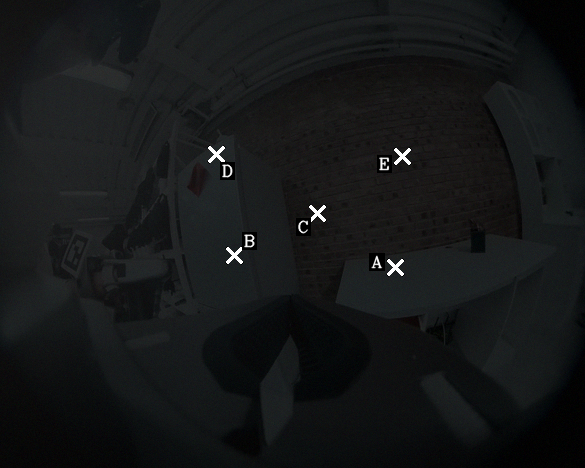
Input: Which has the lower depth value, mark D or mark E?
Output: mark D
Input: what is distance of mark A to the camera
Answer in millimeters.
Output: ~653 millimetres
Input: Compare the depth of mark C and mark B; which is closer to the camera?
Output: mark B
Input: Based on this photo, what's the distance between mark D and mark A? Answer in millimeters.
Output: ~1119 millimetres
